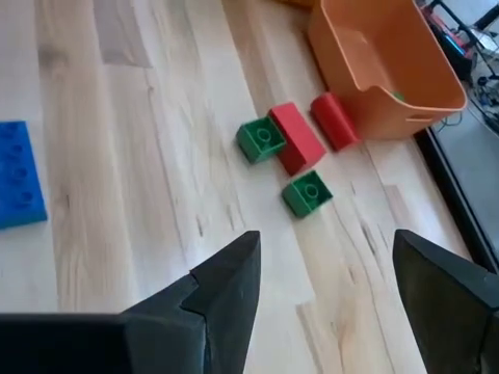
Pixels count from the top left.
(1) How far should the jaws open to grab the green brick at <305, 193>? Answer in metres.
Solution: roughly 0.038 m
(2) Who's farther from the camera here, the bin at <384, 63> or the blue block?
Solution: The bin sits farther back.
